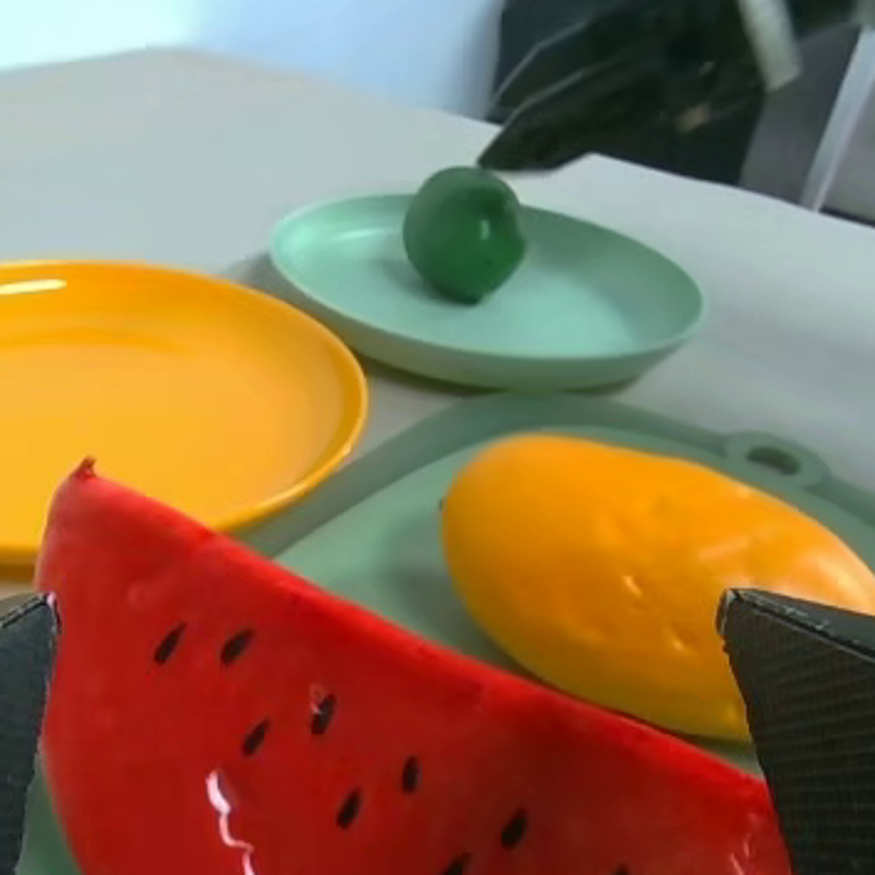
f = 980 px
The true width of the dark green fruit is 53 millimetres.
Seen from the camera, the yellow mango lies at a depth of 220 millimetres.
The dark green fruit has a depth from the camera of 423 millimetres.
